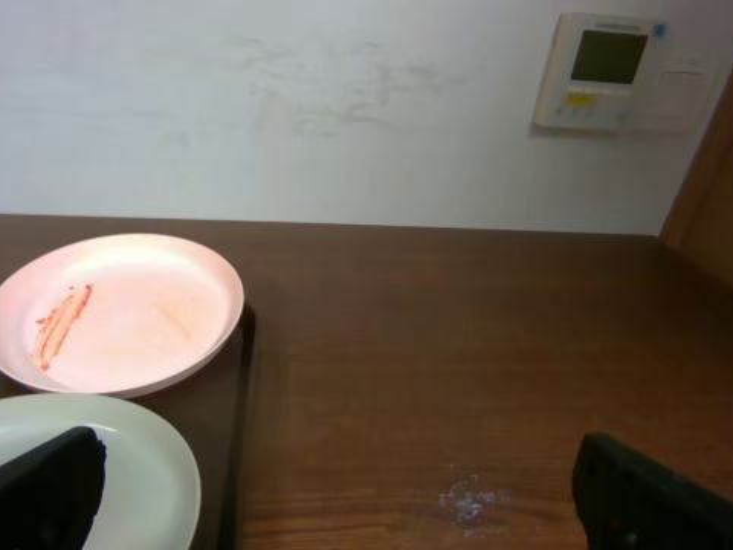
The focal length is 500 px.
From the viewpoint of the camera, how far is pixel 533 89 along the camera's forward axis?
59.0 centimetres

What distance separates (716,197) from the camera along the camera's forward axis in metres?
0.641

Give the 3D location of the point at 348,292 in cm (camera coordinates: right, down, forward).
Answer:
(-1.8, 1.7, 48.9)

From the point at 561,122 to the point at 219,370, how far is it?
49.6cm

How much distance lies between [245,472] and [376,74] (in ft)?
1.432

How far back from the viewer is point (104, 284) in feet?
1.347

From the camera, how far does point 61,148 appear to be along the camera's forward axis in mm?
532

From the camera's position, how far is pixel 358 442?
12.68 inches

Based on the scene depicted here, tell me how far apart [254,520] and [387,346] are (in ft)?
0.618

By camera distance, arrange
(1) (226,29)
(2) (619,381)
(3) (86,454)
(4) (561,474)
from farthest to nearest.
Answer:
(1) (226,29) > (2) (619,381) > (4) (561,474) > (3) (86,454)

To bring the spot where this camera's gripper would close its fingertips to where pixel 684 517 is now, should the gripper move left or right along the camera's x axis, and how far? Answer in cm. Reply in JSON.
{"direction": "right", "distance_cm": 4.9}

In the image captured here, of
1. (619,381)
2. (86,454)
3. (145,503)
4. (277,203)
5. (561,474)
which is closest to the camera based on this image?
(86,454)

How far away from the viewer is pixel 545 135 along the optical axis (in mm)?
621

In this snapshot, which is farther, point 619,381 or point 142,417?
point 619,381

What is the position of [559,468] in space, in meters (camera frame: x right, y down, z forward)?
(0.124, 0.124, 0.326)

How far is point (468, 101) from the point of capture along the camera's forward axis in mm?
583

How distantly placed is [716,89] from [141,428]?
2.399 feet

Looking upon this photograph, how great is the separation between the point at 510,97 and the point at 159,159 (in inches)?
16.38

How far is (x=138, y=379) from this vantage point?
0.336 meters

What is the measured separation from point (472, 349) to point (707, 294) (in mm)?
336

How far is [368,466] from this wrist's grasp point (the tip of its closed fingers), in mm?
227

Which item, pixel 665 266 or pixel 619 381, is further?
pixel 665 266

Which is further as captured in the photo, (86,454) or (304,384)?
(304,384)

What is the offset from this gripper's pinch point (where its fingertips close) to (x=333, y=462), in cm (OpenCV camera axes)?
(-1.5, 8.1, 21.1)

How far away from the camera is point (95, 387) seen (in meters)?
0.325

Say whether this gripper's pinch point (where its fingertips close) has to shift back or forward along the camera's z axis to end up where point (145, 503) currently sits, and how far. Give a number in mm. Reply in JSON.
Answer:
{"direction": "forward", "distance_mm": 162}

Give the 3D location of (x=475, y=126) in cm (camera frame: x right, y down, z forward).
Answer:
(12.9, -17.8, 60.0)
